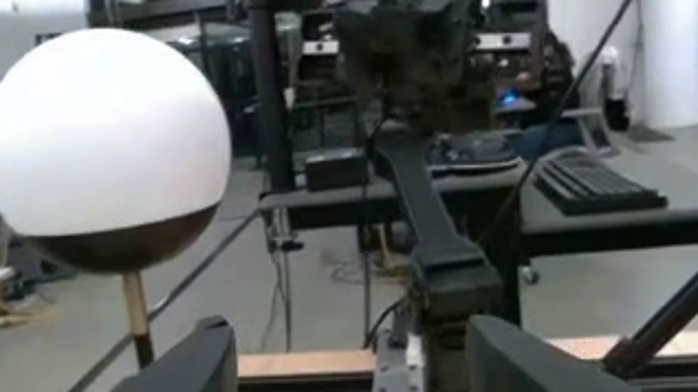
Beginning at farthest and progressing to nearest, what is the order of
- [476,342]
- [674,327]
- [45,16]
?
1. [45,16]
2. [674,327]
3. [476,342]

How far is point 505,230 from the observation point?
1.184 meters

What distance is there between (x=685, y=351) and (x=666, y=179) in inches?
26.57

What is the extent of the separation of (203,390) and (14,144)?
1.651 ft

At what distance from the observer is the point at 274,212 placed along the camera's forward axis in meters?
1.296

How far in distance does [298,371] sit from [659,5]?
17.593 feet

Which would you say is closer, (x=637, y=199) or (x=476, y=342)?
(x=476, y=342)

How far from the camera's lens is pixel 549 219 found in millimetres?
1237

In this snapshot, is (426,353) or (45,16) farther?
(45,16)

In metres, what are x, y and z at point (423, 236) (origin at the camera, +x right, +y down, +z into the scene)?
(0.075, 0.042, 0.744)

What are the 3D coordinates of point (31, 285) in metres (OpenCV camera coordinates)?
(-2.199, 0.617, 4.725)

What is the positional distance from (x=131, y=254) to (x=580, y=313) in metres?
2.984

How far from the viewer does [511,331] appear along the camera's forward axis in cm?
9.9

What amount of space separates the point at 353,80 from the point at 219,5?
514.4 centimetres

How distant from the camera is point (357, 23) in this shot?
0.503 metres

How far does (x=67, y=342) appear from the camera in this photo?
3606 mm

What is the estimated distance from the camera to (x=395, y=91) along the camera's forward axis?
0.503 metres

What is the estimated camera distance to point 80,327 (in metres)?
3.830

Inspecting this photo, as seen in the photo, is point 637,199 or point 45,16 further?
point 45,16

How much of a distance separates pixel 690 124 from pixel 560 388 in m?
6.025

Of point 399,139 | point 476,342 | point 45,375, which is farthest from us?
point 45,375

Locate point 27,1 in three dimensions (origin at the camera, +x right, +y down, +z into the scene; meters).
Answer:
(-2.519, -1.526, 5.385)

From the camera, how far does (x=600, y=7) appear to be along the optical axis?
535.5 cm
